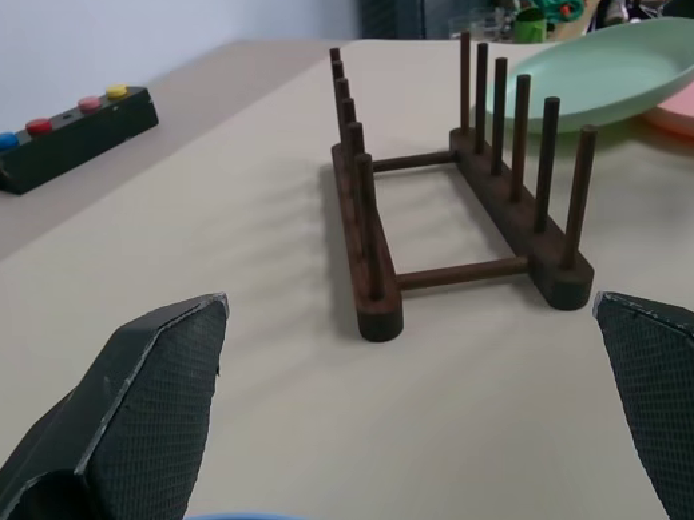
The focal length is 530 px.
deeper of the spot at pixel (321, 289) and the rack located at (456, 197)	the rack located at (456, 197)
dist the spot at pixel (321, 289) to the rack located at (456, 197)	133mm
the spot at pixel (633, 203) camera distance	349mm
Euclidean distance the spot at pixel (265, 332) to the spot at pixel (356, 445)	95mm
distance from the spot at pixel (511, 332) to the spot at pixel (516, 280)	46mm
